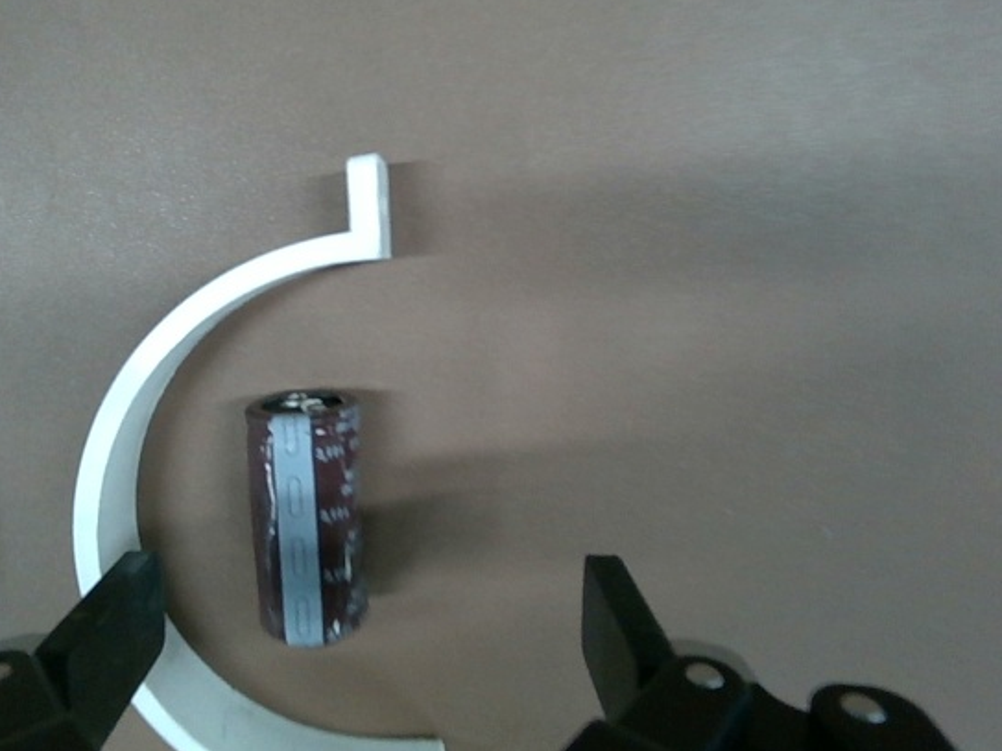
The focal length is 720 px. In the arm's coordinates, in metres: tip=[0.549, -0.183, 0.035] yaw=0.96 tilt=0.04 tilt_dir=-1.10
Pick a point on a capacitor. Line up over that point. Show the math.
Capacitor: at (303, 430)
Going straight down, the gripper lands at: (384, 518)
Error right in the picture ≈ -0.017 m
Error up in the picture ≈ 0.035 m
Picture right, in the arm's axes = (cos(yaw), sin(yaw)) = (cos(0.96), sin(0.96)) = (0.574, 0.819)
Picture up, in the arm's axes = (-sin(yaw), cos(yaw)) = (-0.819, 0.574)
Move = error right × picture right + error up × picture up = -0.017 × (0.574, 0.819) + 0.035 × (-0.819, 0.574) = (-0.038, 0.006) m
Goal = tip + move = (0.549, -0.183) + (-0.038, 0.006) = (0.511, -0.177) m
Distance to move = √((-0.038)² + 0.006²) = 0.038 m
Lined up already (within 0.02 m)? 0.038 ≥ 0.02, so no
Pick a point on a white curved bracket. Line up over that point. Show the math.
White curved bracket: at (196, 711)
Going straight down, the gripper lands at: (384, 518)
Error right in the picture ≈ -0.053 m
Error up in the picture ≈ -0.051 m
Picture right, in the arm's axes = (cos(yaw), sin(yaw)) = (cos(0.96), sin(0.96)) = (0.574, 0.819)
Picture up, in the arm's axes = (-sin(yaw), cos(yaw)) = (-0.819, 0.574)
Move = error right × picture right + error up × picture up = -0.053 × (0.574, 0.819) + (-0.051) × (-0.819, 0.574) = (0.011, -0.073) m
Goal = tip + move = (0.549, -0.183) + (0.011, -0.073) = (0.560, -0.256) m
Distance to move = √(0.011² + (-0.073)²) = 0.074 m
Lined up already (within 0.02 m)? 0.074 ≥ 0.02, so no
